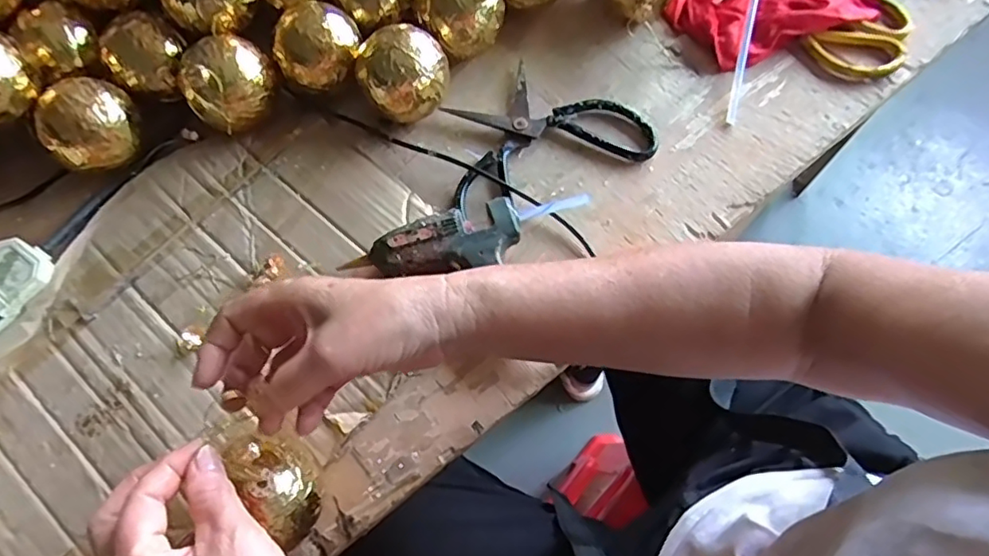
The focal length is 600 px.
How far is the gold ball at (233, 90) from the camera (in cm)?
49.9
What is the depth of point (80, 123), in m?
0.456
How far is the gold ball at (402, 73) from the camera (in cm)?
50.4
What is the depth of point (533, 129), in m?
0.511
